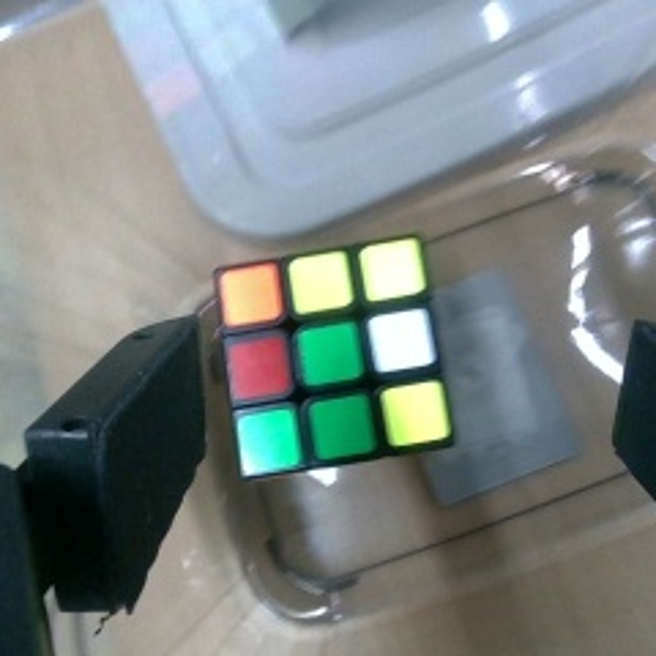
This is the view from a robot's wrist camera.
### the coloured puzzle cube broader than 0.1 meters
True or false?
false

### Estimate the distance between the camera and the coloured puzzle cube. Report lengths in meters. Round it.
~0.16 meters

